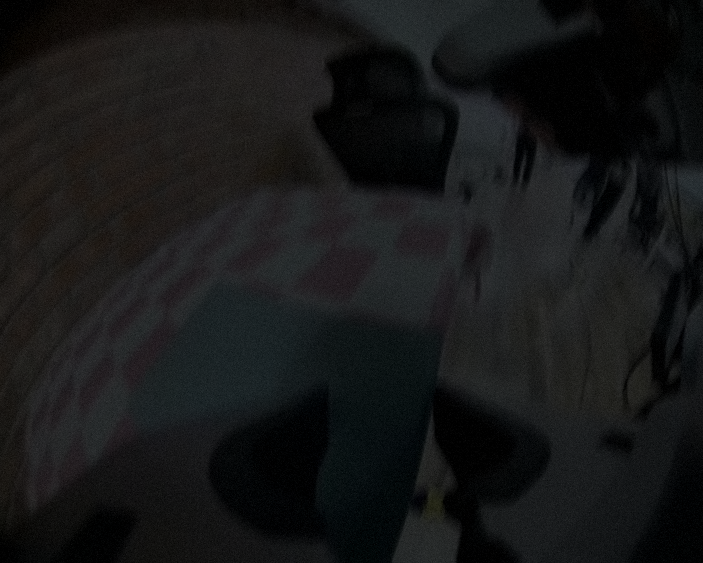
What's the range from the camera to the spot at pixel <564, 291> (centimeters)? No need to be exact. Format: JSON {"value_cm": 95}
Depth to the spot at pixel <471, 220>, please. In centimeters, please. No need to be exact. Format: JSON {"value_cm": 32}
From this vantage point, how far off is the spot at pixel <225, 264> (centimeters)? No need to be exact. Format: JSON {"value_cm": 26}
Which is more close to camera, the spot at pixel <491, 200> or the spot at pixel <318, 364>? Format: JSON {"value": "spot at pixel <318, 364>"}
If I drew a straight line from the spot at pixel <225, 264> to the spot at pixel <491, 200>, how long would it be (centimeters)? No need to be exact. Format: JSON {"value_cm": 292}
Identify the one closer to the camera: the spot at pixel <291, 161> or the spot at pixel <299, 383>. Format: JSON {"value": "spot at pixel <299, 383>"}
